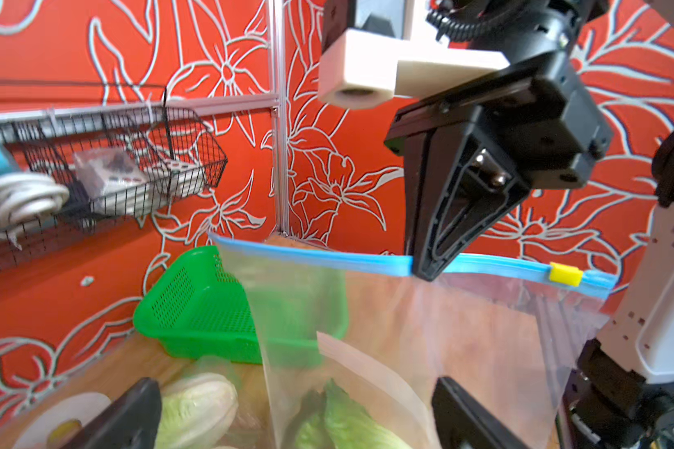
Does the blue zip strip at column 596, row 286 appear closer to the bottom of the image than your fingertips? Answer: no
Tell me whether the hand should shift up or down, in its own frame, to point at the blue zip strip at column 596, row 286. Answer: down
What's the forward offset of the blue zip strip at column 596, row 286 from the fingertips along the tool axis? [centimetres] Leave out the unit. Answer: 9.8
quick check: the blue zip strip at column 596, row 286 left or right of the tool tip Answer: right
